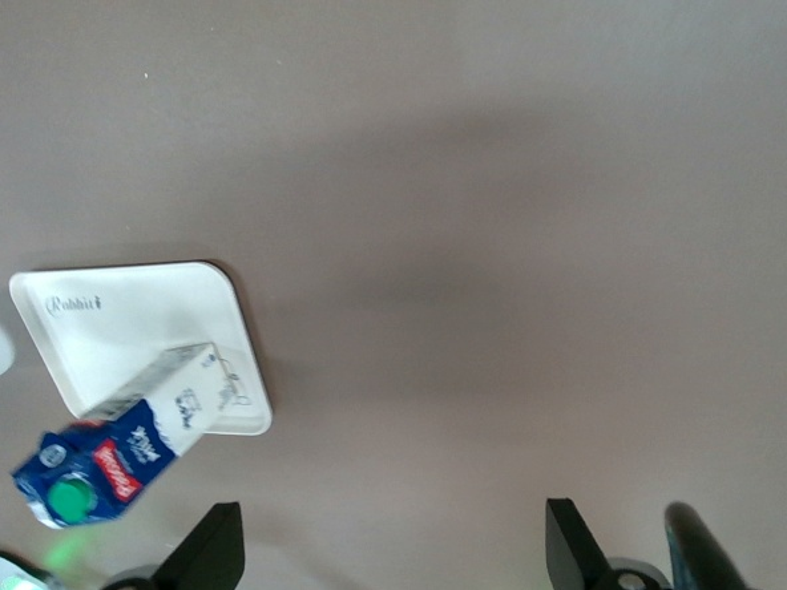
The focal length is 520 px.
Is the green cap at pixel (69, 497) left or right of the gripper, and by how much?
288 millimeters left

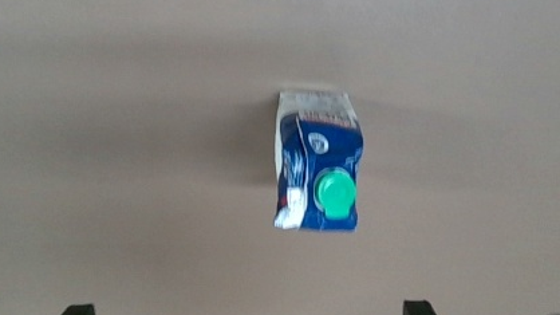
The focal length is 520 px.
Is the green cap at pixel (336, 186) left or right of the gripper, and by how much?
53 millimeters right

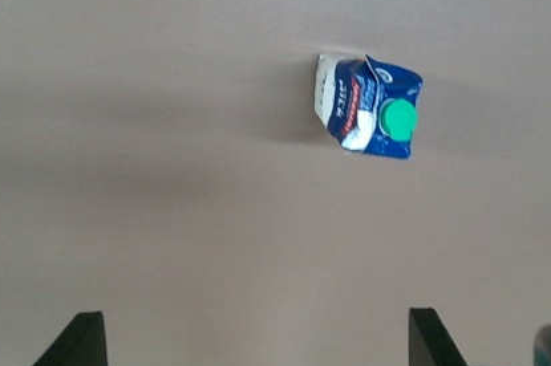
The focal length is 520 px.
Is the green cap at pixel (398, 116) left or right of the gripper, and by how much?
105 millimeters right

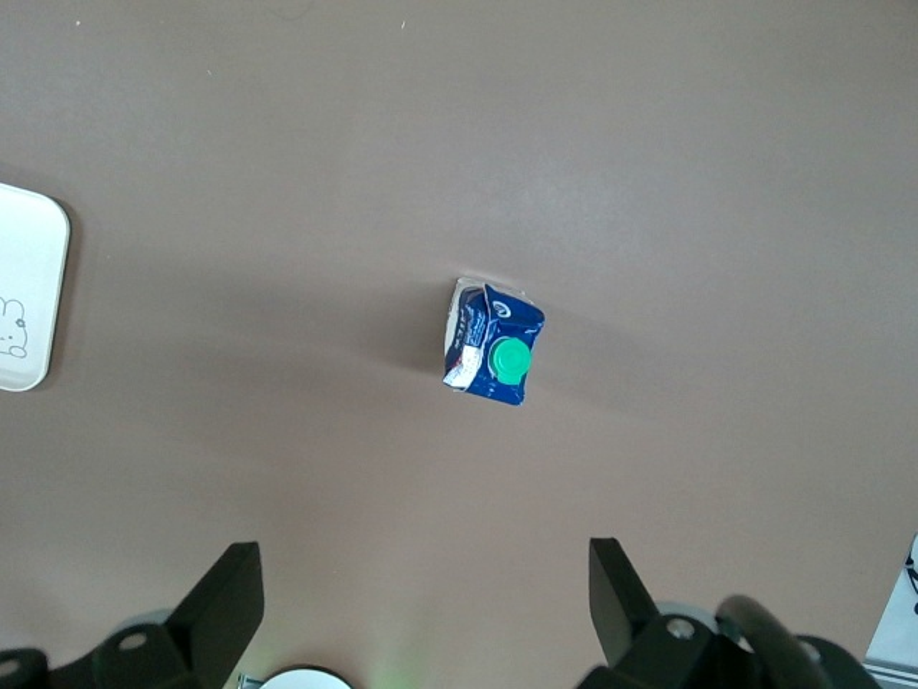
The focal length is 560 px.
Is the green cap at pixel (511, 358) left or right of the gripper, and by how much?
51 millimeters right

